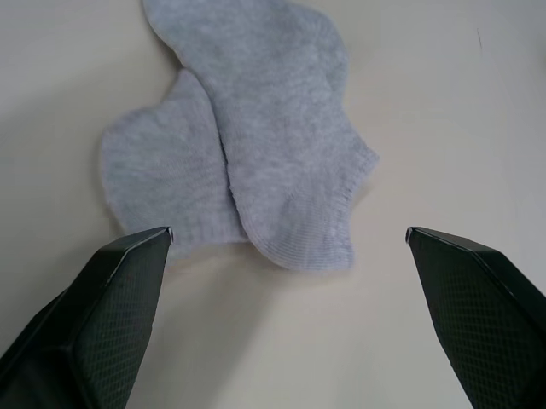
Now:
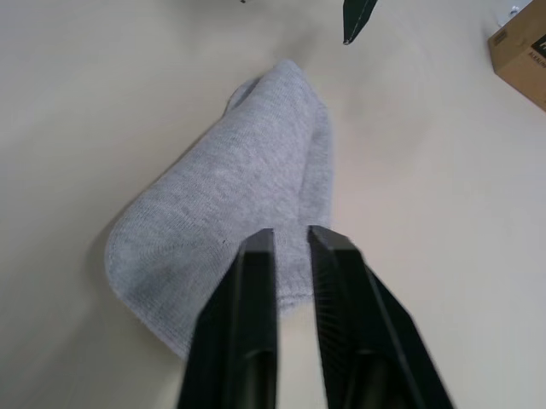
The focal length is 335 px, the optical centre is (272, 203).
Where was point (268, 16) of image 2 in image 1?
out of view
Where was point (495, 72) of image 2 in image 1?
out of view
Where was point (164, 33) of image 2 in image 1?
out of view
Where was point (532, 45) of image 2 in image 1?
out of view
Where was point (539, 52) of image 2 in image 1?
out of view
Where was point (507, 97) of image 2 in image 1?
out of view
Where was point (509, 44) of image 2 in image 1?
out of view
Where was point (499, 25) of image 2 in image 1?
out of view
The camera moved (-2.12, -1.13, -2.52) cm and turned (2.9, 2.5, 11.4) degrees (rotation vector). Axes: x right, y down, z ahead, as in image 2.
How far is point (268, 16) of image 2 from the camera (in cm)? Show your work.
Same point in image 1: out of view, so can't triangulate
Estimated depth ≈ 26.4 cm
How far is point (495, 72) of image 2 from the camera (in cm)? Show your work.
Same point in image 1: out of view, so can't triangulate
Estimated depth ≈ 44.1 cm
